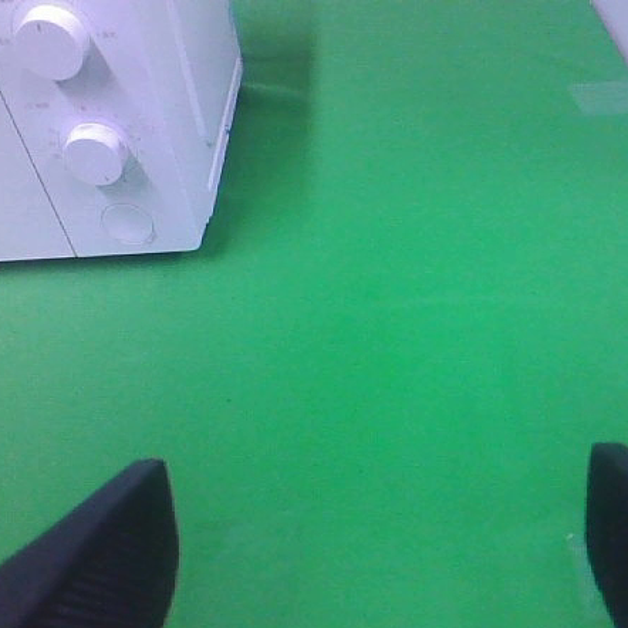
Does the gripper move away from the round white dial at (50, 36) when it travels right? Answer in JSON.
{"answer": true}

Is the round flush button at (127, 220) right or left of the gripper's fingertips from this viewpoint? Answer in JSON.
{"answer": "left"}

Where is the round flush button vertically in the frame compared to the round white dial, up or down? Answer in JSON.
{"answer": "down"}

